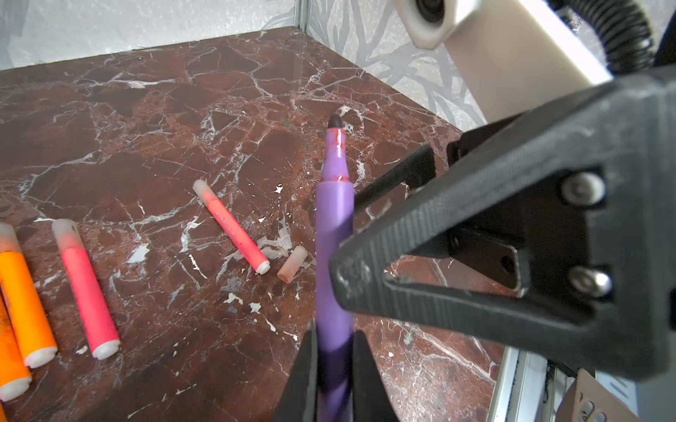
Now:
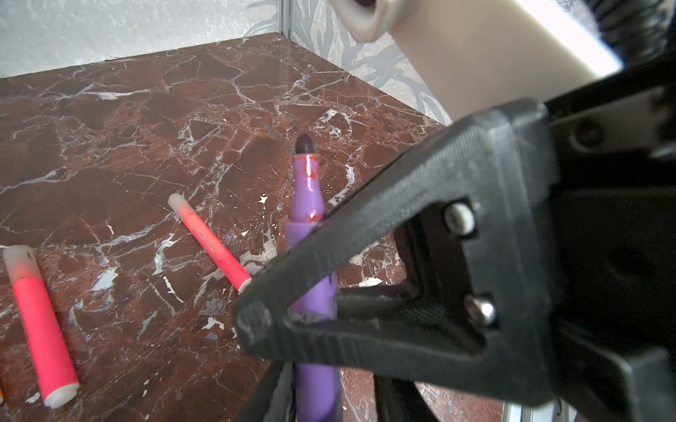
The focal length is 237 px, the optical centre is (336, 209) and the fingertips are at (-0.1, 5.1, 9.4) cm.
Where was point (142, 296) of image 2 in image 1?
[171, 270]
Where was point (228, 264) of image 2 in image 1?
[247, 247]
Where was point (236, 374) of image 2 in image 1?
[253, 344]
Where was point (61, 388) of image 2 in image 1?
[106, 343]
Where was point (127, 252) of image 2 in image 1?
[157, 230]
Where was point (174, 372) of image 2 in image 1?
[199, 338]
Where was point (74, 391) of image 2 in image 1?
[116, 347]
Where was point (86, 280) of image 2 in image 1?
[122, 253]
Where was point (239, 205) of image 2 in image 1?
[256, 193]
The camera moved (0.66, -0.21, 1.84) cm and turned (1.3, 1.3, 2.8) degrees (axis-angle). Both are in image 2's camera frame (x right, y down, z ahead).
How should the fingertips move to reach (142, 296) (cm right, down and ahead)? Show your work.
In image 1: (171, 270)
Lens distortion: small
Corrected for the turn = (171, 270) rotated by (-1.3, -1.3, -2.8) degrees = (165, 285)
Parallax in x = 165 − 142 = 23 px
Pixels from centre = 165 − 336 = -171 px
Depth = (focal length × move right − pixels from centre × move ahead) / parallax = (237 × 0.66 − (-171) × 1.84) / 23 = (156.42 − (-314.64)) / 23 = 471.06 / 23 = 20.5 cm
Right of the camera ≈ -16.8 cm
Down from the camera ≈ 7.0 cm
Offset = (right, down, depth) − fingertips = (-16.8, 7.0, 20.5) − (-0.1, 5.1, 9.4) = (-16.7, 1.9, 11.1) cm
Between the fingers? no
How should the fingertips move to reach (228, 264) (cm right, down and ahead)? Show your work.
In image 1: (247, 247)
Lens distortion: small
Corrected for the turn = (247, 247) rotated by (-1.3, -1.3, -2.8) degrees = (243, 257)
Parallax in x = 243 − 228 = 15 px
Pixels from centre = 243 − 336 = -93 px
Depth = (focal length × move right − pixels from centre × move ahead) / parallax = (237 × 0.66 − (-93) × 1.84) / 15 = (156.42 − (-171.12)) / 15 = 327.54 / 15 = 21.8 cm
Right of the camera ≈ -10.0 cm
Down from the camera ≈ 4.7 cm
Offset = (right, down, depth) − fingertips = (-10.0, 4.7, 21.8) − (-0.1, 5.1, 9.4) = (-9.9, -0.4, 12.4) cm
Between the fingers? no
